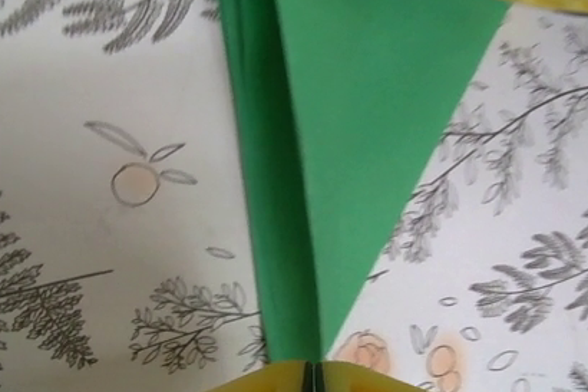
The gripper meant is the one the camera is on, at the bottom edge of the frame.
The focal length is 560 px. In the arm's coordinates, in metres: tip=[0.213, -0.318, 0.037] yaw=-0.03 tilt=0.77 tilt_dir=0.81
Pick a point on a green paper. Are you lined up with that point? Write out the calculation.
Green paper: at (354, 49)
Where the gripper would land if lowered straight down: (251, 359)
Error right in the image ~ 0.025 m
Error up in the image ~ 0.068 m
Image right, in the arm's axes = (cos(yaw), sin(yaw)) = (cos(-0.03), sin(-0.03)) = (1.000, -0.030)
Image up, in the arm's axes = (-sin(yaw), cos(yaw)) = (0.030, 1.000)
Move = error right * image right + error up * image up = 0.025 * (1.000, -0.030) + 0.068 * (0.030, 1.000) = (0.027, 0.067) m
Goal = tip + move = (0.213, -0.318) + (0.027, 0.067) = (0.240, -0.251) m
Length of the move = sqrt(0.027**2 + 0.067**2) = 0.072 m
Lined up (within 0.02 m)? 0.072 >= 0.02, so no
